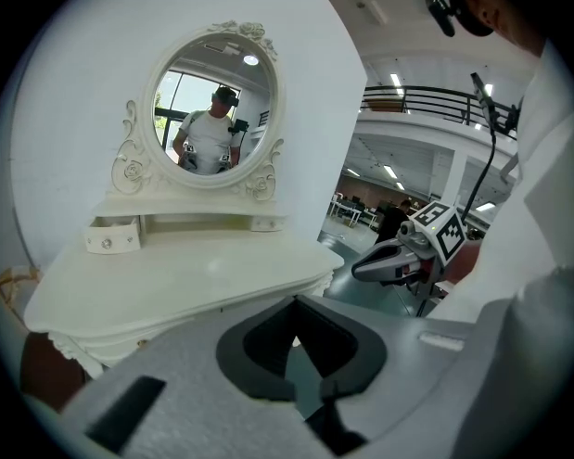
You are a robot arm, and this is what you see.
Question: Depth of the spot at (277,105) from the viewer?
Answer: 0.497 m.

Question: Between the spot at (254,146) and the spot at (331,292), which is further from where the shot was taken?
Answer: The spot at (331,292).

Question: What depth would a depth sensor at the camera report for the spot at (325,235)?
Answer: 3.361 m.

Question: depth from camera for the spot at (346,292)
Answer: 1.660 m.

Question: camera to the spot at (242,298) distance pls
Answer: 0.303 m.

